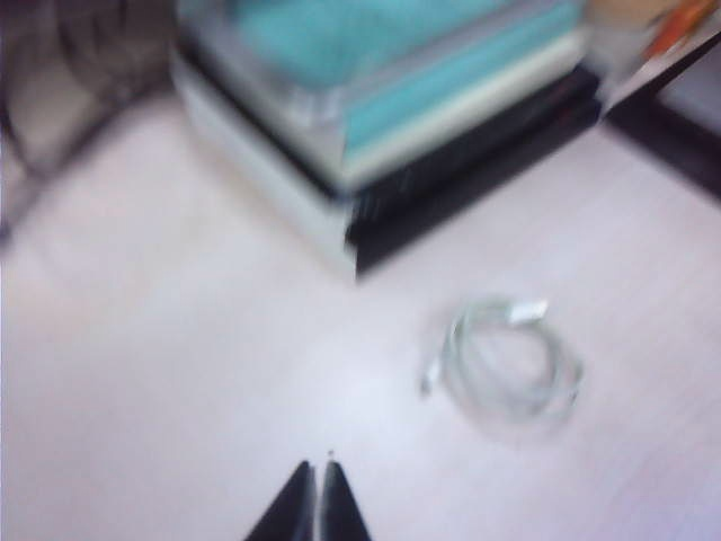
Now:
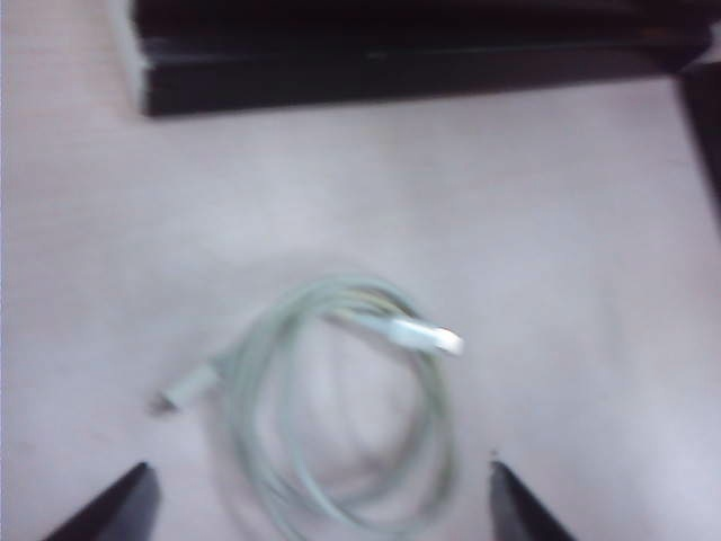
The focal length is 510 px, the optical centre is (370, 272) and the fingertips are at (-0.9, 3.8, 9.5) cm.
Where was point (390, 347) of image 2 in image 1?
[513, 325]
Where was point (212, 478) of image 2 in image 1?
[462, 418]
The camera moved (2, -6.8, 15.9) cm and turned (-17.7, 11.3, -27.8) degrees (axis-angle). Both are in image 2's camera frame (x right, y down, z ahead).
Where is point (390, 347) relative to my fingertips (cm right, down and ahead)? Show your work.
Match in image 1: (513, 325)
Lens distortion: small
With the camera's turn undone = (513, 325) rotated by (17.7, -11.3, 27.8) degrees = (410, 208)
Disparity in y = 208 - 347 = -139 px
Pixels from centre = 208 - 272 = -64 px
Depth = (focal length * move down - pixels from centre * move ahead) / disparity = (510 * (-6.8) - (-64) * 15.9) / (-139) = (-3468 - (-1017.6)) / (-139) = -2450.4 / (-139) = 17.6 cm
Right of the camera = (x - centre x) * depth / focal length = (390 - 370) * 17.6 / 510 = 0.7 cm
Down from the camera = (y - centre y) * depth / focal length = (347 - 272) * 17.6 / 510 = 2.6 cm
Offset = (right, down, depth) - fingertips = (0.7, 2.6, 17.6) - (-0.9, 3.8, 9.5) = (1.6, -1.2, 8.1) cm
Between the fingers? no
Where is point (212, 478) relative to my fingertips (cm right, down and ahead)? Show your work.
Match in image 1: (462, 418)
Lens distortion: small
With the camera's turn undone = (462, 418) rotated by (17.7, -11.3, 27.8) degrees = (324, 263)
Disparity in y = 263 - 478 = -215 px
Pixels from centre = 263 - 272 = -9 px
Depth = (focal length * move down - pixels from centre * move ahead) / disparity = (510 * (-6.8) - (-9) * 15.9) / (-215) = (-3468 - (-143.1)) / (-215) = -3324.9 / (-215) = 15.5 cm
Right of the camera = (x - centre x) * depth / focal length = (212 - 370) * 15.5 / 510 = -4.8 cm
Down from the camera = (y - centre y) * depth / focal length = (478 - 272) * 15.5 / 510 = 6.3 cm
Offset = (right, down, depth) - fingertips = (-4.8, 6.3, 15.5) - (-0.9, 3.8, 9.5) = (-3.9, 2.5, 6.0) cm
Between the fingers? no
